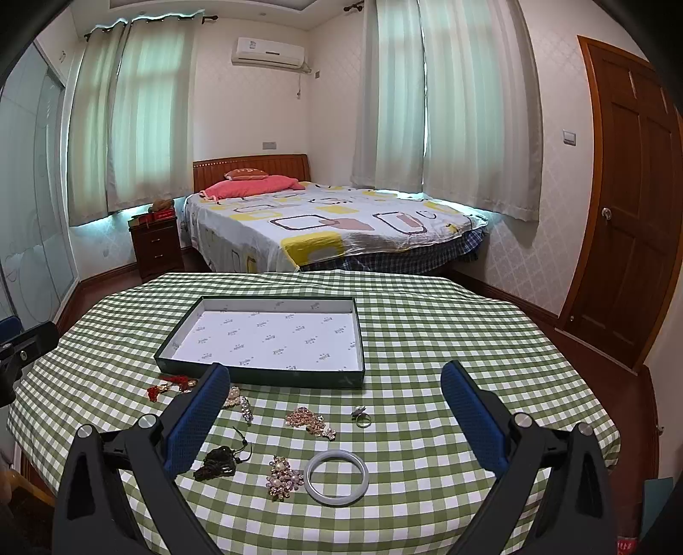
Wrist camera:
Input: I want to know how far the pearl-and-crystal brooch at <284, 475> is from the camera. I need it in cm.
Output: 22.2 centimeters
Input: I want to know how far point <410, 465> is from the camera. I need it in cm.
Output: 24.1 centimeters
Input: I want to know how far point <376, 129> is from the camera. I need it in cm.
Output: 190.0 centimeters
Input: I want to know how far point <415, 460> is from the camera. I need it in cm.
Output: 24.7 centimeters
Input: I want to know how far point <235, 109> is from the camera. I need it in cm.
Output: 217.2 centimeters
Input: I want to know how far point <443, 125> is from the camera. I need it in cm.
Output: 144.7 centimeters
